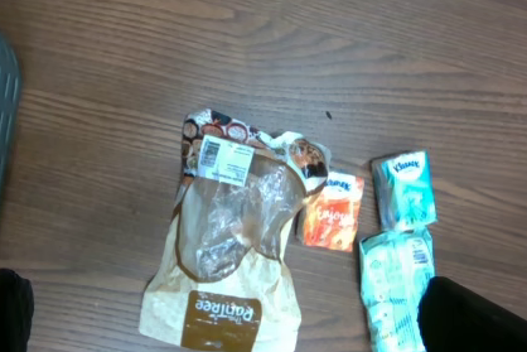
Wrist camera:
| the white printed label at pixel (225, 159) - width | 4.7 cm |
